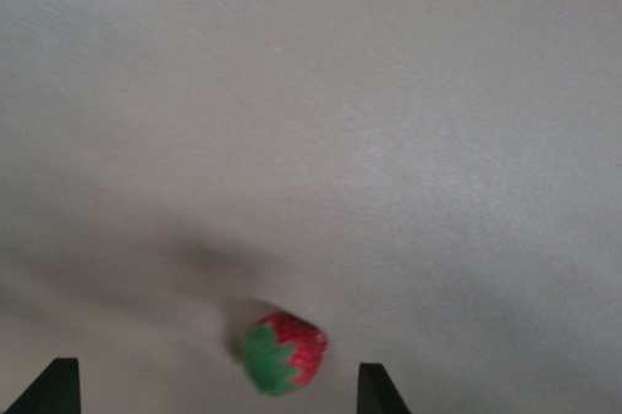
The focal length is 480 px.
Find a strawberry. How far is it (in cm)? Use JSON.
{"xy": [285, 348], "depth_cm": 19.3}
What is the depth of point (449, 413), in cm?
21.7
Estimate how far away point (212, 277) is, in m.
0.197
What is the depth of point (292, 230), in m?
0.195
